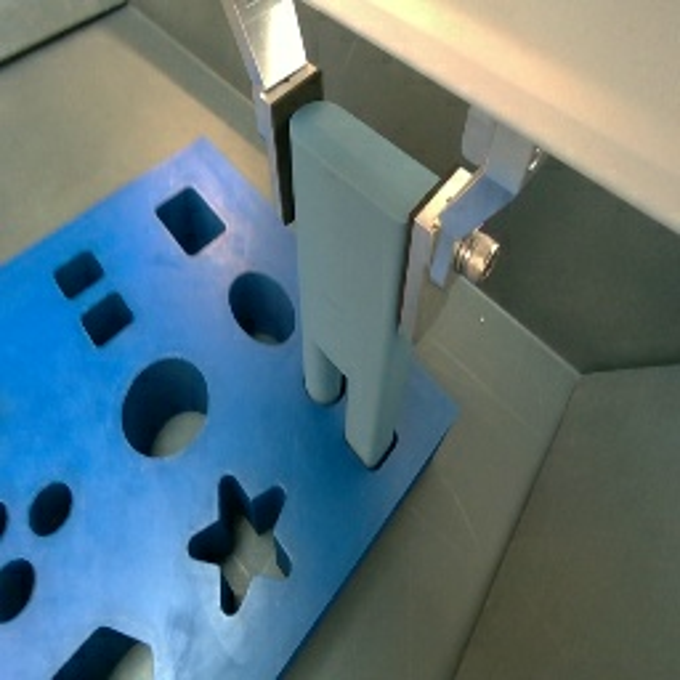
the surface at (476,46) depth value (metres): 0.075
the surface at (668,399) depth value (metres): 0.237
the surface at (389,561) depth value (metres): 0.235
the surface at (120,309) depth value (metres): 0.244
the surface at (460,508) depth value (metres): 0.251
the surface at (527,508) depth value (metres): 0.246
